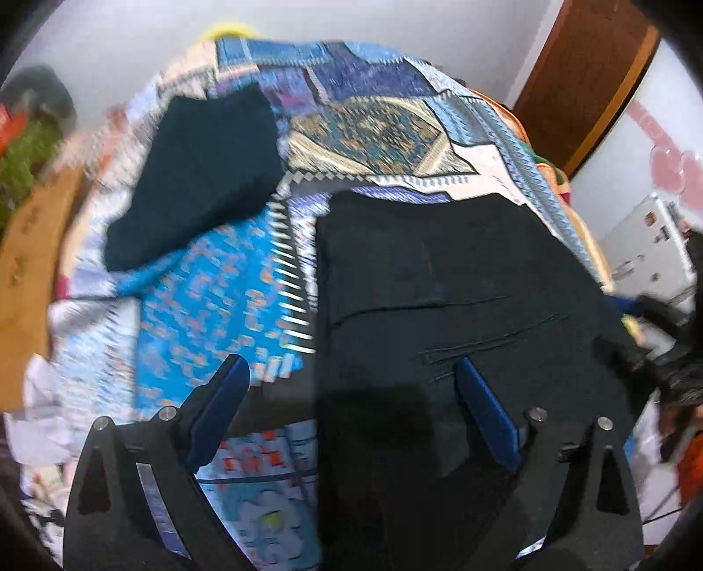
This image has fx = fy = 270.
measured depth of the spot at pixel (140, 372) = 19.5 centimeters
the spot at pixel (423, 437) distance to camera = 9.7 centimeters
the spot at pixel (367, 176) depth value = 25.6 centimeters
